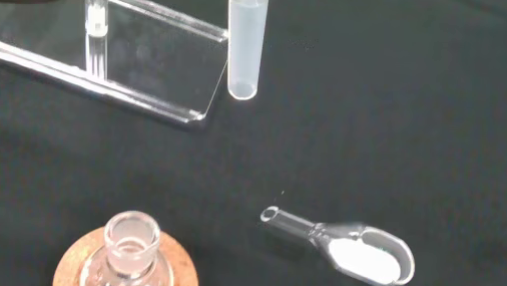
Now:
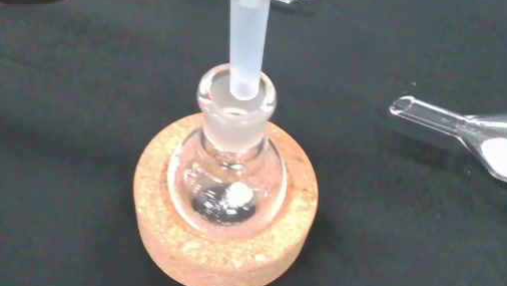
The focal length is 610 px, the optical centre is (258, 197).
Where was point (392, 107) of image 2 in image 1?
[262, 215]
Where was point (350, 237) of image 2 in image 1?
out of view
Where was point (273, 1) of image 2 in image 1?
[173, 121]
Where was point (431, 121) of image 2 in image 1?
[291, 227]
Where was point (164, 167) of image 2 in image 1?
[78, 271]
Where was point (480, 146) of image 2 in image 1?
[327, 245]
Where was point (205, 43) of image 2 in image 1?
[116, 157]
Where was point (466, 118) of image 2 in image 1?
[316, 225]
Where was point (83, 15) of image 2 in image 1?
[14, 133]
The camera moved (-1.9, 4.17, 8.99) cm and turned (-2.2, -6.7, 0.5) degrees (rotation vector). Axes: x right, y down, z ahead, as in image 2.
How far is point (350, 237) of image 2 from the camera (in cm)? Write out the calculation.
Match in image 1: out of view, so can't triangulate
Estimated depth ≈ 29.0 cm
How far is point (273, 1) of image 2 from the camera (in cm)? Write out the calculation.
Match in image 1: (173, 121)
Lens distortion: small
Corrected for the turn = (173, 121) rotated by (2.2, 6.7, -0.5) degrees = (244, 98)
Parallax in y = 98 − 1 = 97 px
Pixels from centre = 98 − 197 = -99 px
Depth = (focal length × move down − pixels from centre × move ahead) ÷ parallax = (610 × 4.17 − (-99) × 8.99) ÷ 97 = (2543.7 − (-890.01)) ÷ 97 = 3433.71 ÷ 97 = 35.4 cm
